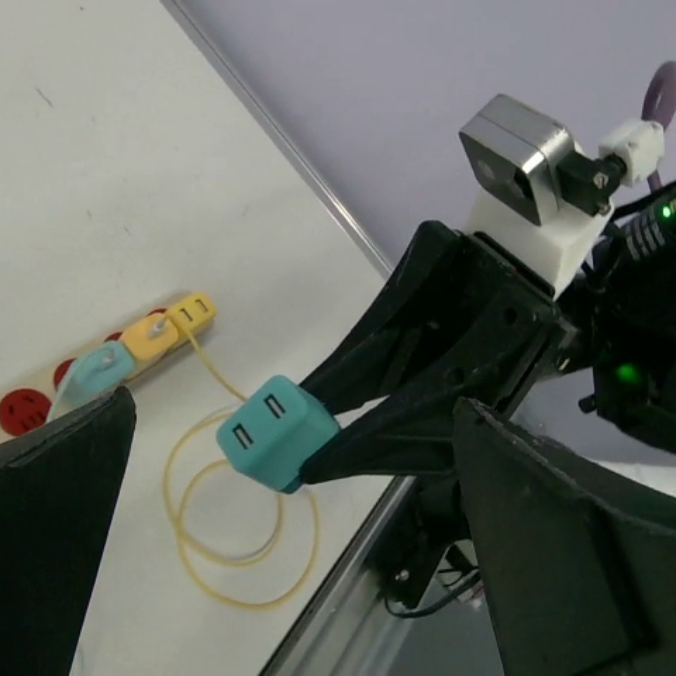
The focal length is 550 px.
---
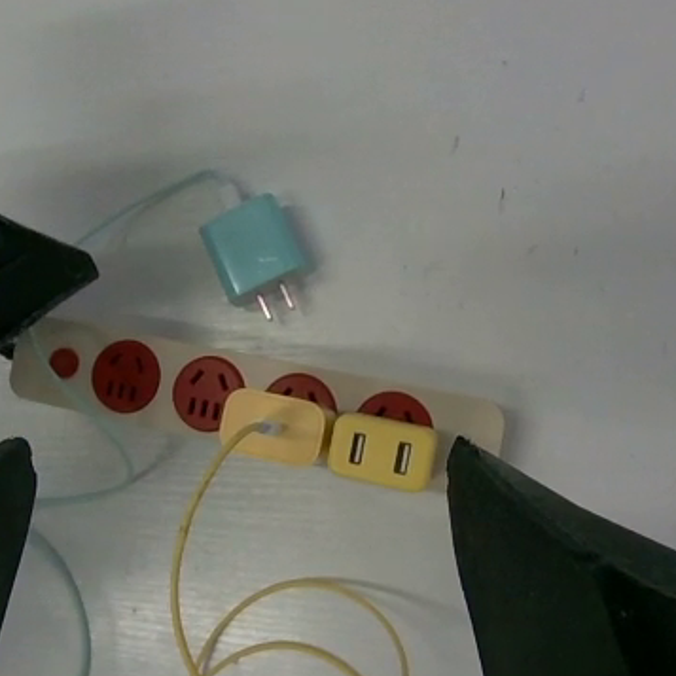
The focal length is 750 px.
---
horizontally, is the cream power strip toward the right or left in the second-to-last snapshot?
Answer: Left.
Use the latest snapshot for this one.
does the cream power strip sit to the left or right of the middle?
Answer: Left.
